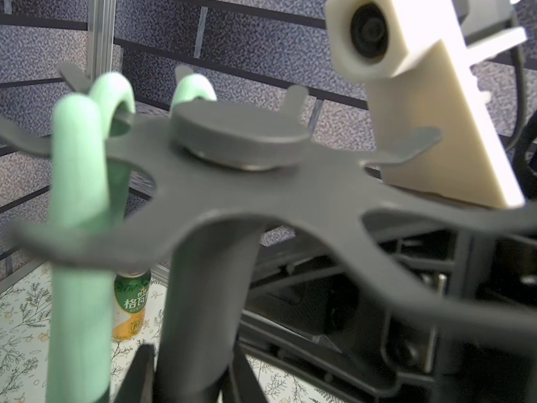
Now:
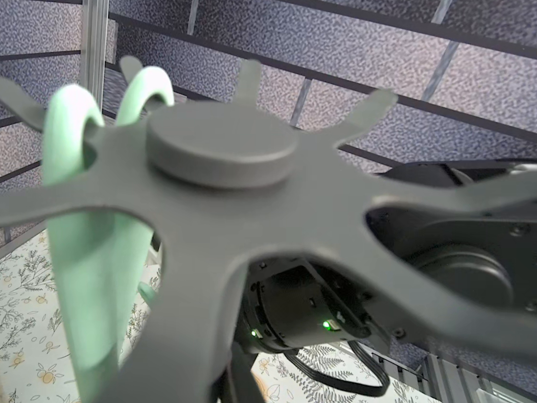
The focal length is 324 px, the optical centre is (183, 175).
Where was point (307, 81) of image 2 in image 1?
[319, 101]
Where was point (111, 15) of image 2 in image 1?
[117, 40]
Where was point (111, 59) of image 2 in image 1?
hidden
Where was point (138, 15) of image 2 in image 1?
[144, 39]
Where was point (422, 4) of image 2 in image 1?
hidden
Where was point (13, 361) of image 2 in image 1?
out of view
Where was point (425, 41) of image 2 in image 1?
hidden
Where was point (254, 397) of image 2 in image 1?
on the gripper
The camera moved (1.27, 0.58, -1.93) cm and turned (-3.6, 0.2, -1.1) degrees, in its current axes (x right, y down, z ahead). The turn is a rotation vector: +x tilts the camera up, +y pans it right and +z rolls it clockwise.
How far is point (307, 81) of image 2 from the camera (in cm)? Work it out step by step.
Same point in image 1: (319, 101)
Lens distortion: small, but non-square pixels can throw off triangulation
Estimated depth ≈ 48.6 cm
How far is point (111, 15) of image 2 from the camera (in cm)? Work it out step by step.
Same point in image 1: (117, 40)
Lens distortion: small, but non-square pixels can throw off triangulation
Estimated depth ≈ 59.2 cm
